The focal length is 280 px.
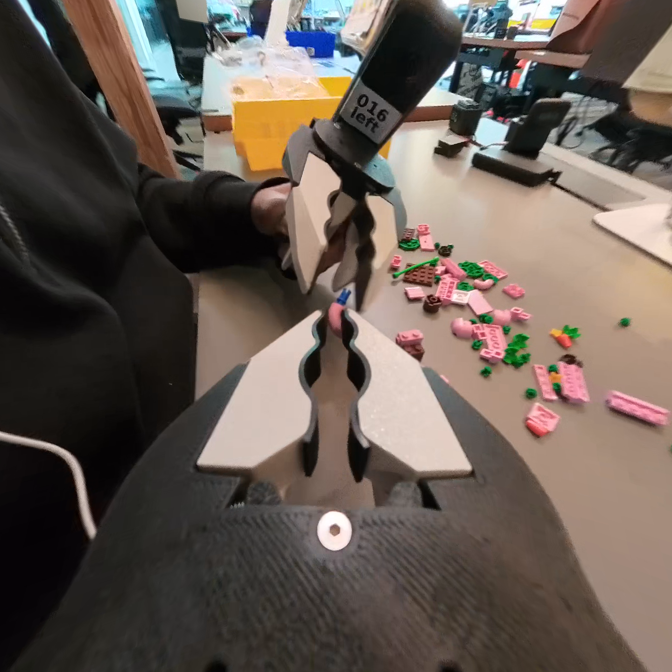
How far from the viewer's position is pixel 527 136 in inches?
22.60

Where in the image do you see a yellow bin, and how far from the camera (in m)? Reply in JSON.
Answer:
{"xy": [283, 120], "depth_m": 0.460}

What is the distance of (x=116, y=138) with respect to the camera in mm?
274

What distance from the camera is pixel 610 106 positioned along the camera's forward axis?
2.318m

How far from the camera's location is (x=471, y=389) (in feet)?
0.730

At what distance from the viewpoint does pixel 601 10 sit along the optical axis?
1.435 meters

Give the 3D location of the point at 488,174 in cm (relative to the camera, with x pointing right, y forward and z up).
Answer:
(28.0, 52.0, 29.8)

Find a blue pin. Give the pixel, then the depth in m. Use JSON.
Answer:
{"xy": [344, 296], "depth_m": 0.152}

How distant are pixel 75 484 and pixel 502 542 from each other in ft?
0.527

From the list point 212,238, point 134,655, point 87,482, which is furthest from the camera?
point 212,238

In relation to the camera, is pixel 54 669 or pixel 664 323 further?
pixel 664 323

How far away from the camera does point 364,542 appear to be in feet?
0.159

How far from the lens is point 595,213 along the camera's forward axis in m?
0.422

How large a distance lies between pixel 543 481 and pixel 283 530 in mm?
200

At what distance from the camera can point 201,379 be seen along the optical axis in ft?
0.737

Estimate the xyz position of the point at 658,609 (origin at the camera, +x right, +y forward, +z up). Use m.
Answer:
(0.161, 0.141, -0.137)

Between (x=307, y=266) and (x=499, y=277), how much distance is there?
260 mm

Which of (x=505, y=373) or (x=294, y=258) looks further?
(x=505, y=373)

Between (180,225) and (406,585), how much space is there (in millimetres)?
348
